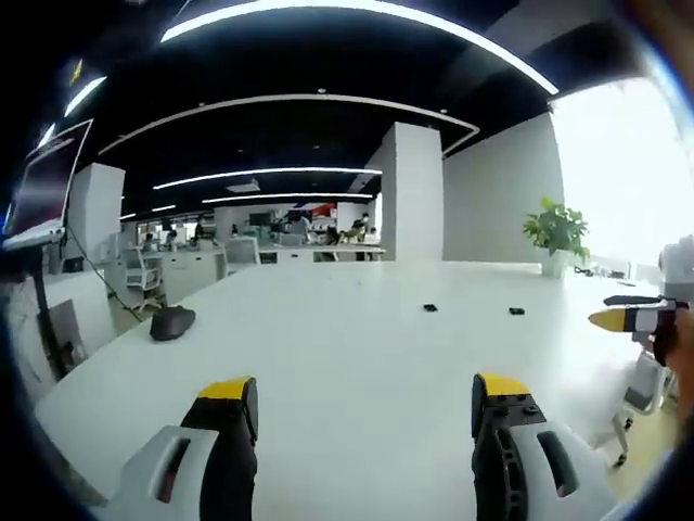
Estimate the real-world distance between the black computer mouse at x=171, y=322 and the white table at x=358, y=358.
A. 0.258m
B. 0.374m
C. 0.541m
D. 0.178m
A
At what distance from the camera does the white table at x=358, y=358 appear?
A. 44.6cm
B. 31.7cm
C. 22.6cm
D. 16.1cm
C
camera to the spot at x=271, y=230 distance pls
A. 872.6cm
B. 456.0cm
B
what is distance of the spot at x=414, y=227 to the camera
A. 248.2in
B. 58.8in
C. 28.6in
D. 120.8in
D
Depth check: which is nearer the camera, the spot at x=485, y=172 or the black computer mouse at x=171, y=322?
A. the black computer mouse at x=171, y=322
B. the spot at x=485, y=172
A
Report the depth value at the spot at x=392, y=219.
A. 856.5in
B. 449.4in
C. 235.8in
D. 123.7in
D
